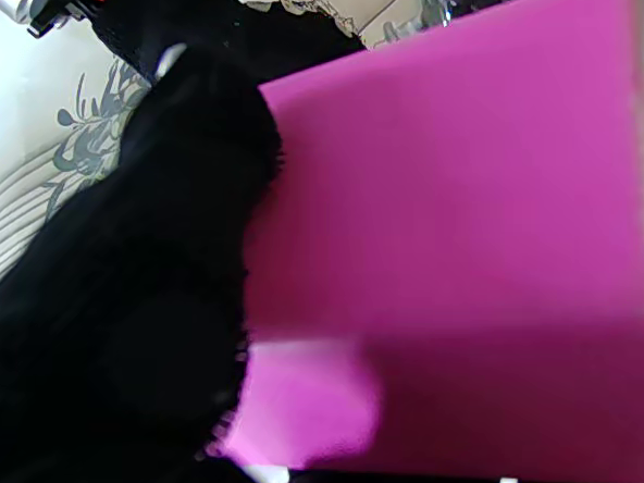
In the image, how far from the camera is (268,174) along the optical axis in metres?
0.091

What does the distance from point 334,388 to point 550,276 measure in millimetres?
38

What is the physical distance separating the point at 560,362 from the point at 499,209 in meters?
0.021

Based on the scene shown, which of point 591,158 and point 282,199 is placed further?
point 282,199

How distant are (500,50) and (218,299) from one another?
5.4cm

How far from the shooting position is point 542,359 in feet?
0.231

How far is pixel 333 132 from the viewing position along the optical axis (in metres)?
0.096

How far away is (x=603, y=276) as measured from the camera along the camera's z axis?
0.065m

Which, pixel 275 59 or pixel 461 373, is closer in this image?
pixel 461 373

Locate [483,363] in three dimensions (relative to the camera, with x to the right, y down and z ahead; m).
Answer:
(0.021, 0.016, 0.075)

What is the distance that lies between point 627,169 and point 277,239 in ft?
0.168

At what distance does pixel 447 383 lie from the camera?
0.263 ft

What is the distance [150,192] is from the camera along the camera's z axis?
0.233ft

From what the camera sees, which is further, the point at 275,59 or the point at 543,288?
the point at 275,59

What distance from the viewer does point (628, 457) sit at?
78 mm

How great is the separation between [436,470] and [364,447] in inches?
0.48

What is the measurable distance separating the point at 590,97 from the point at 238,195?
4.8cm

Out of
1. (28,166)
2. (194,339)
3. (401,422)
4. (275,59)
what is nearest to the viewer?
(194,339)

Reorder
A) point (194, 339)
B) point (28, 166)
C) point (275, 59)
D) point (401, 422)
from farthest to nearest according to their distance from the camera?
point (28, 166), point (275, 59), point (401, 422), point (194, 339)

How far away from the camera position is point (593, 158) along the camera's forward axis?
0.071 m

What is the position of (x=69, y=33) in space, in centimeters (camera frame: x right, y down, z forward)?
(-35.4, -29.8, 90.1)

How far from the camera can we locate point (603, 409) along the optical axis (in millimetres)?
73

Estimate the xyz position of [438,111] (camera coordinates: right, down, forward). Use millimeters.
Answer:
(18, -19, 86)
